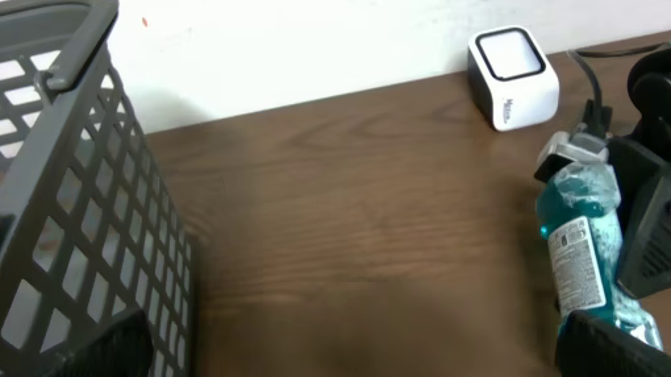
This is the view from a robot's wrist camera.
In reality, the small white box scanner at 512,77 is 4.0 in wide.
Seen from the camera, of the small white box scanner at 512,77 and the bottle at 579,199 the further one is the small white box scanner.
